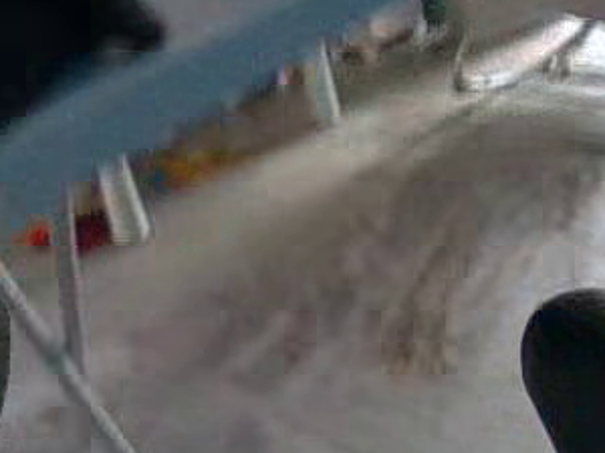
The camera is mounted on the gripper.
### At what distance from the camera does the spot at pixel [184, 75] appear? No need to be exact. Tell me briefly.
The depth of the spot at pixel [184, 75] is 45cm.

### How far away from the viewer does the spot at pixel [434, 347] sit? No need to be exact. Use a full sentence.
The distance between the lens and the spot at pixel [434, 347] is 131cm.

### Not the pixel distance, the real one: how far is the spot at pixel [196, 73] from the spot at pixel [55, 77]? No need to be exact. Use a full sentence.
A string stretched from the spot at pixel [196, 73] to the spot at pixel [55, 77] would measure 9cm.

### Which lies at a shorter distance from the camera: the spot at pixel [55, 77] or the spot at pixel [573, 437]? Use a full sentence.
Measured from the camera, the closer of the spot at pixel [55, 77] and the spot at pixel [573, 437] is the spot at pixel [573, 437].

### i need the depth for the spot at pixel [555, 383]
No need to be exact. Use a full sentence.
The distance from the camera to the spot at pixel [555, 383] is 10cm.

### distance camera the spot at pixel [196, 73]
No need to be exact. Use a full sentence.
Looking through the camera, the spot at pixel [196, 73] is about 46cm away.

